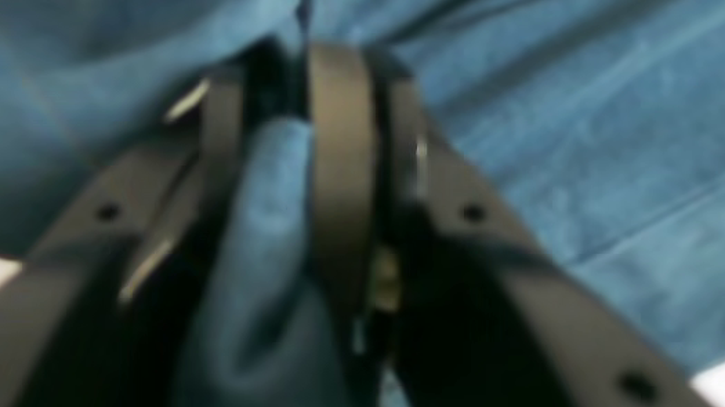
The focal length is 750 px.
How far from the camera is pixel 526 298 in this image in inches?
2.83

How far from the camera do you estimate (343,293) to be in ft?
0.312

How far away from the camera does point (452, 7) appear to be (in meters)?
0.153

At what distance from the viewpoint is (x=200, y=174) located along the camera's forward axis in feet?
0.305

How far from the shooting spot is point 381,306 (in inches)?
3.79

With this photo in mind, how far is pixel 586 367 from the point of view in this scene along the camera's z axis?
0.212 feet

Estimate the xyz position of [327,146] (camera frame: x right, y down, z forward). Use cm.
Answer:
(-0.5, -0.7, 9.4)

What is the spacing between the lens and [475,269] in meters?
0.077

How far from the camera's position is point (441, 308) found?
0.084 metres

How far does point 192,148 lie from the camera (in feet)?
0.322

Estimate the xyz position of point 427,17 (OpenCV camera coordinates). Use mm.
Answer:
(13, -38, 153)
